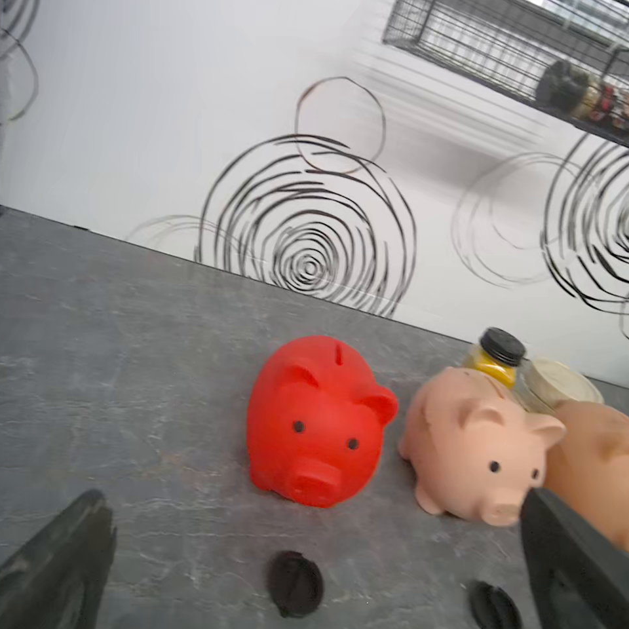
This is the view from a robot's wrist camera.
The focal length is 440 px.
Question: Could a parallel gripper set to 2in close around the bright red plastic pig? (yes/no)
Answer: no

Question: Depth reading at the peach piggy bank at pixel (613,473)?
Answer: The distance between the lens and the peach piggy bank at pixel (613,473) is 14.0in.

